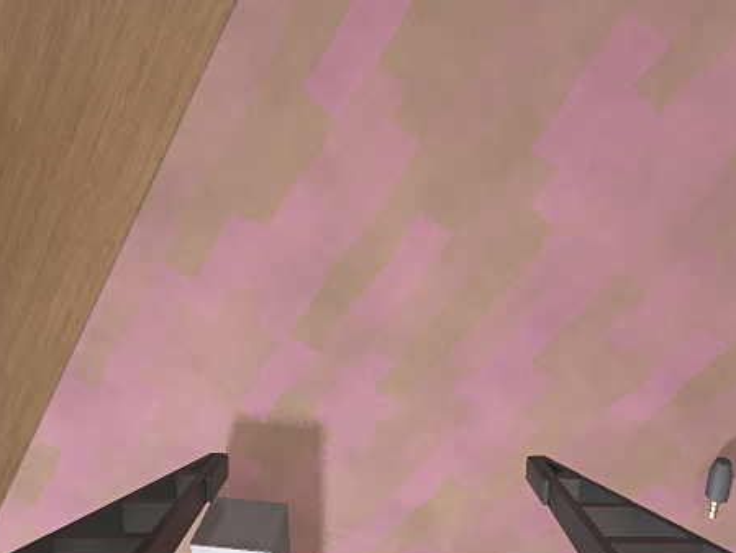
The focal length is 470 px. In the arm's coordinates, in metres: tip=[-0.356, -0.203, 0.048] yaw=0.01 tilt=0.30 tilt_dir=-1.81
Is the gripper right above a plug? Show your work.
Plug: pixel (718, 484)
Going straight down, the gripper lands at: (389, 359)
Gap right in the picture ~ 0.163 m
Gap up in the picture ~ -0.057 m
Picture right, in the arm's axes = (cos(yaw), sin(yaw)) = (cos(0.01), sin(0.01)) = (1.000, 0.010)
Picture up, in the arm's axes = (-sin(yaw), cos(yaw)) = (-0.010, 1.000)
Move = gap right * picture right + gap up * picture up = 0.163 * (1.000, 0.010) + (-0.057) * (-0.010, 1.000) = (0.164, -0.055) m
Goal = tip + move = (-0.356, -0.203) + (0.164, -0.055) = (-0.192, -0.258) m
Length of the move = sqrt(0.164**2 + (-0.055)**2) = 0.173 m
Lined up (within 0.02 m)? 0.173 >= 0.02, so no
